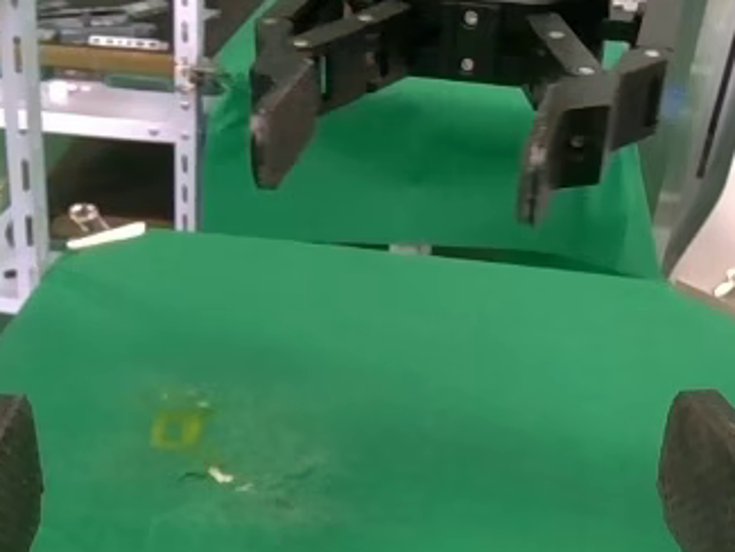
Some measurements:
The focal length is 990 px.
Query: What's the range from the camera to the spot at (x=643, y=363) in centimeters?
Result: 79.4
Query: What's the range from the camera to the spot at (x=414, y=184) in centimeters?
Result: 150.2
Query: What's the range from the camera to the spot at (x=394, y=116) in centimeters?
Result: 147.4
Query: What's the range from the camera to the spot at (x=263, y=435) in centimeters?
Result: 66.1
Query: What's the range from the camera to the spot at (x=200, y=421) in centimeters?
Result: 66.7
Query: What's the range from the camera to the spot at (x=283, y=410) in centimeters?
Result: 68.8
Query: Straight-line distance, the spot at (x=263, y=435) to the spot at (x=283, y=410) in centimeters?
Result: 3.2
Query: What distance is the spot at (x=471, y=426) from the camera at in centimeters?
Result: 69.8
